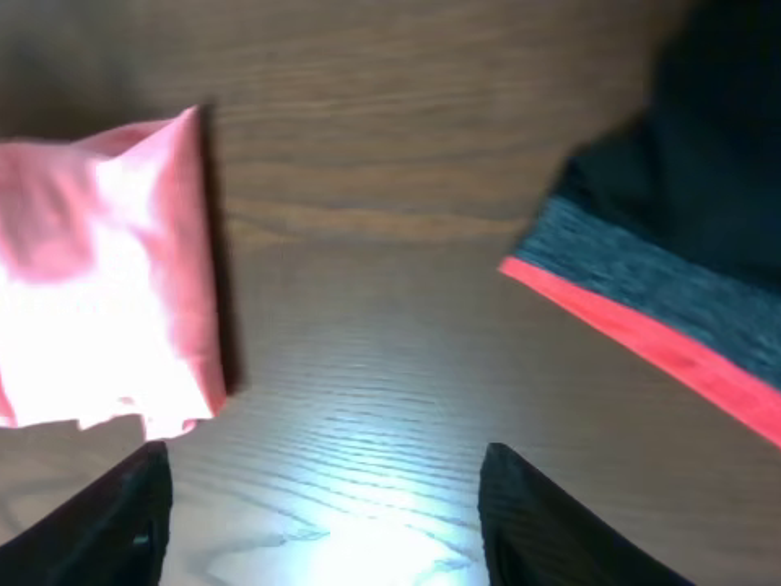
- the pink cloth at (87, 316) left or right of hand: left
- remaining end effector advance to the pink cloth at (87, 316) (cm): 23.0
